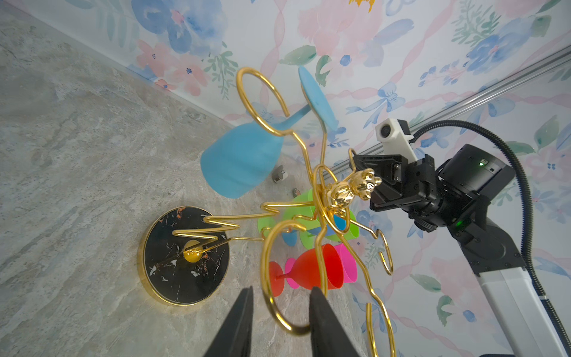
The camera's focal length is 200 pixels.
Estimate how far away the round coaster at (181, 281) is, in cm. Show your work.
Real size: about 14.6 cm
Edges: (162, 216), (202, 299)
Size in pixels = sqrt((202 - 162)^2 + (299 - 216)^2) = 92 px
Depth = focal length * real size / size in pixels = 200 * 14.6 / 92 = 31.7 cm
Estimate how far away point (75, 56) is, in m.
0.338
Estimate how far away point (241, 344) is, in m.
0.066
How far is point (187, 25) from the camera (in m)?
0.379
